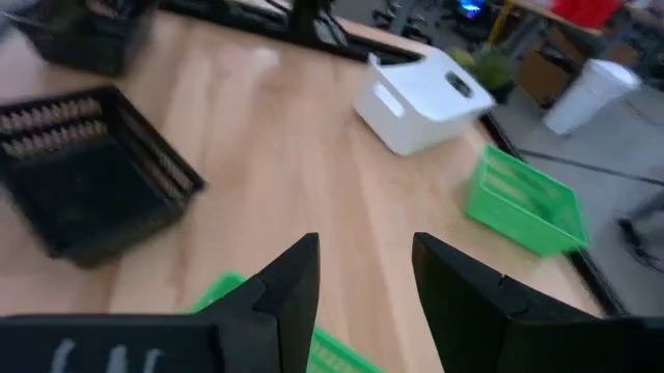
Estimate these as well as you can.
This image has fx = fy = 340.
How far would my fingertips travel in a straight line to get to the green basket near x=333, y=357? A rough figure will do.

6 inches

Gripper aimed at the white basket near x=416, y=110, within 1 inch?

No

How far am I from the black basket near x=102, y=184, measured at the fingertips? A rough figure will do.

12 inches

How far should I advance the hand so its fingertips are level with the white basket near x=416, y=110? A rough figure will do.

13 inches

